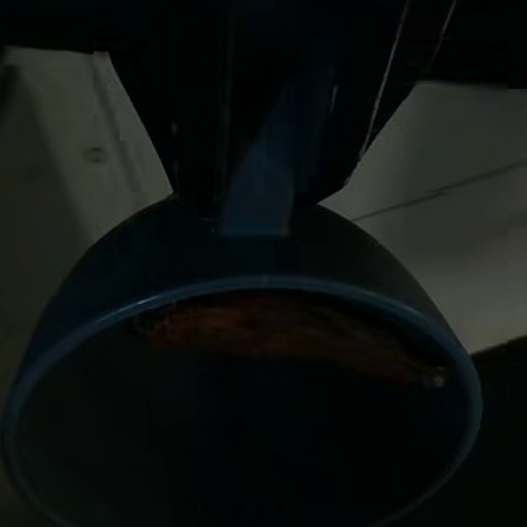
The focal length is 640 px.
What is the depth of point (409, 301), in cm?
9.3
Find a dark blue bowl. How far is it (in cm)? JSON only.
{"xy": [238, 400], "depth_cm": 16.8}
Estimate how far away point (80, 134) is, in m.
0.74
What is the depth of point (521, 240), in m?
0.92
